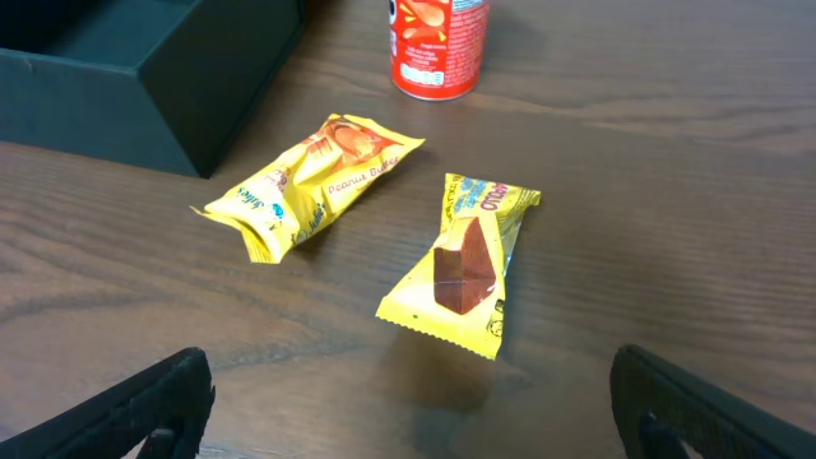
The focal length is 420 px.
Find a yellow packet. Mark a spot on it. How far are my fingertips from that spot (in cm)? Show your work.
Where the fingertips would meet: at (403, 379), depth ≈ 9.5 cm
Yellow packet: at (293, 198), depth ≈ 20.9 cm
Ahead = object depth − fingertip depth = 20.9 − 9.5 = 11.4 cm
Right of the fingertips ≈ -5.5 cm
Down from the fingertips ≈ -4.9 cm
Total distance = √(ahead² + right² + down²) = √(11.4² + (-5.5)² + (-4.9)²) = 13.6 cm
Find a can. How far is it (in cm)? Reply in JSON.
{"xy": [437, 26], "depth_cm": 25.1}
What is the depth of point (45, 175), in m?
0.260
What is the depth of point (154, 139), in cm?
22.8
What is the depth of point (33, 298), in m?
0.214
